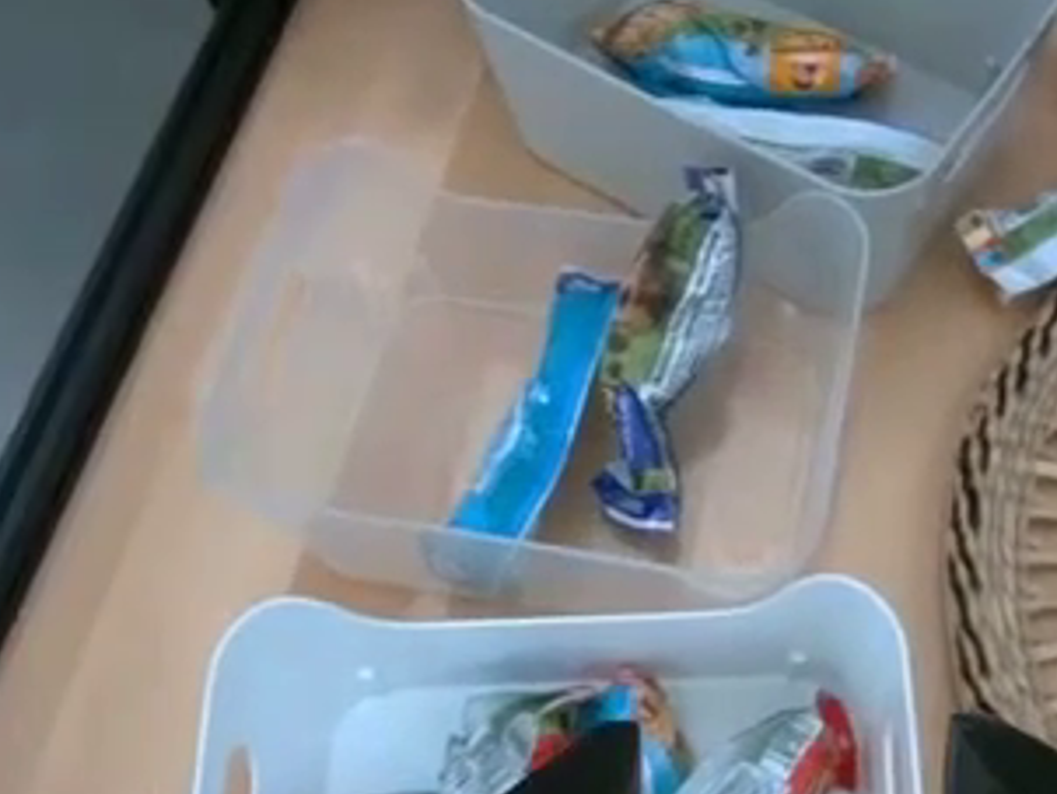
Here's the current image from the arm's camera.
For it to be horizontally centred in the picture, the orange-and-blue bar @ (729, 61) would have to travel to the left.
Horizontal move in the image needed to bring the blue bar @ (523, 421) to the orange-and-blue bar @ (729, 61): right.
For the blue bar @ (523, 421) versus the orange-and-blue bar @ (729, 61) in the camera frame, the vertical direction is down.
